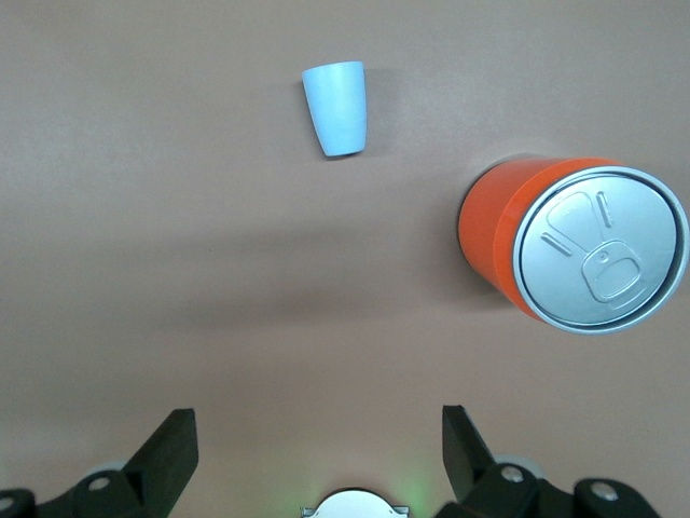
What do the fingertips have to move, sideways, up/down and forward/back, to reach the cup? (Unit: inches) Reply in plain English.
I'd say 0.0 inches right, 8.1 inches up and 14.8 inches forward.
